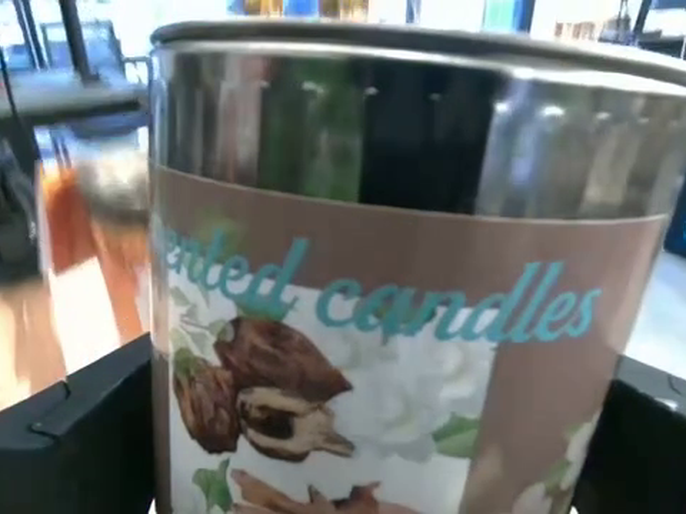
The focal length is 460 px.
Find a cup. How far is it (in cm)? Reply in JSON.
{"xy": [415, 177], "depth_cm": 4.7}
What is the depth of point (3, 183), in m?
0.550
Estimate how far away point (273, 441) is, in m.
0.057
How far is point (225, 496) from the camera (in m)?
0.063
